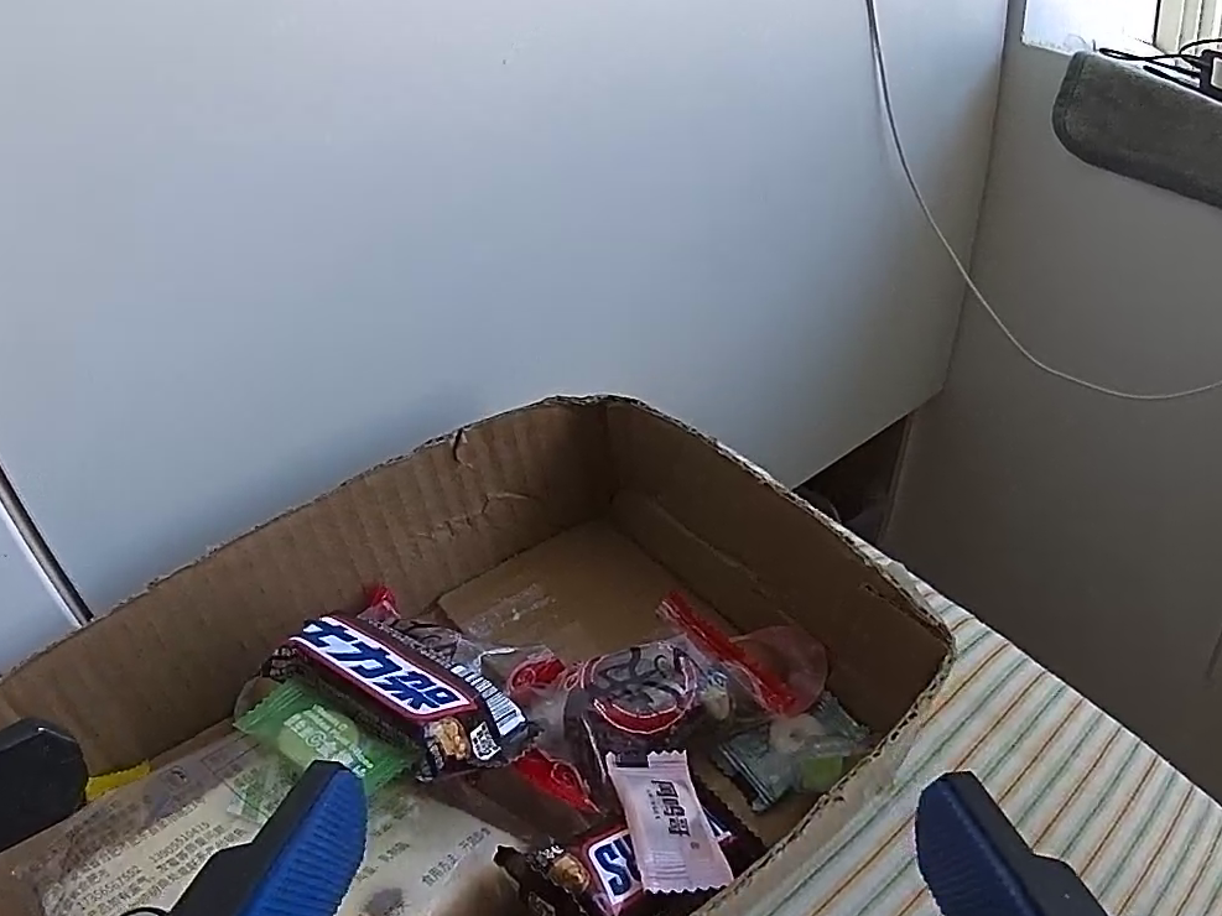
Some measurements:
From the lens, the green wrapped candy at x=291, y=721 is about 178 mm away.
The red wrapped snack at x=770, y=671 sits 233 mm from the camera.
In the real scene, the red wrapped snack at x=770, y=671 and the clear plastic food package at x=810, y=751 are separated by 28 mm, point to point.
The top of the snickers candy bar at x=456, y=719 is 63 mm above the work surface.
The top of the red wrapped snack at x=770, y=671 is 32 mm above the work surface.
